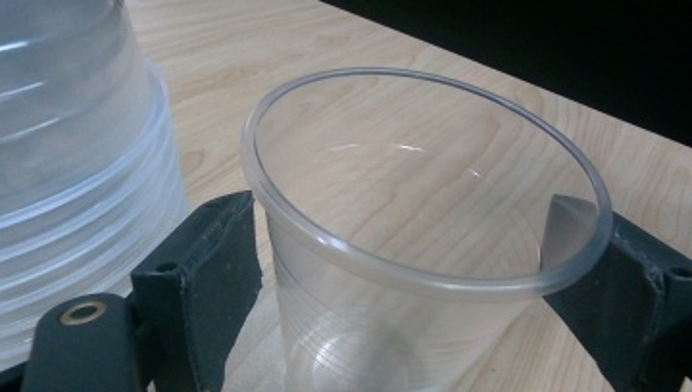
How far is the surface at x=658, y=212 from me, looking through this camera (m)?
0.240 m.
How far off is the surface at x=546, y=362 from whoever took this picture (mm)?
154 mm.
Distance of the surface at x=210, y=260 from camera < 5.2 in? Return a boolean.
True
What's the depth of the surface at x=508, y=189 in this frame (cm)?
9.3 cm.
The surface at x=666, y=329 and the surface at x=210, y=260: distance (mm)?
74 mm.
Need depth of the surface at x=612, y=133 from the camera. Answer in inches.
12.3 in.
